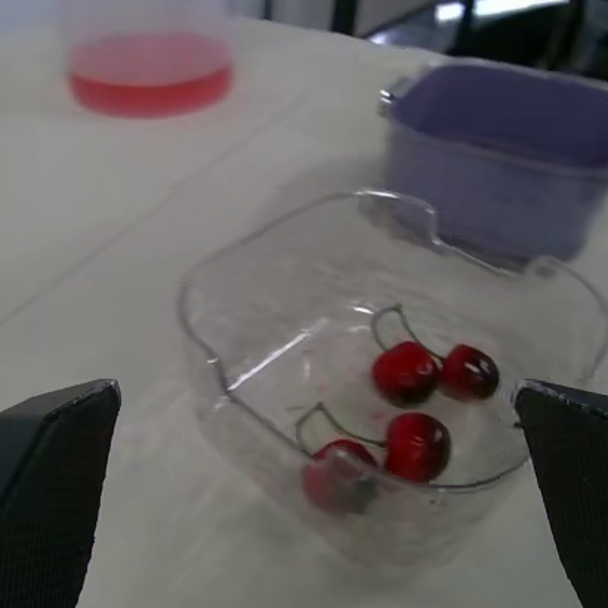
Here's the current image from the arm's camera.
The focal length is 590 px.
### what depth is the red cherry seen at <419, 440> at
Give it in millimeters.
250 mm.

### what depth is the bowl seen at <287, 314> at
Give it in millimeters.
330 mm.

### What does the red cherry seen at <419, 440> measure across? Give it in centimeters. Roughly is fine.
3 cm.

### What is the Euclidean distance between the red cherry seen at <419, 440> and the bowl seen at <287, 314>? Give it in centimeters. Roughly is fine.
11 cm.

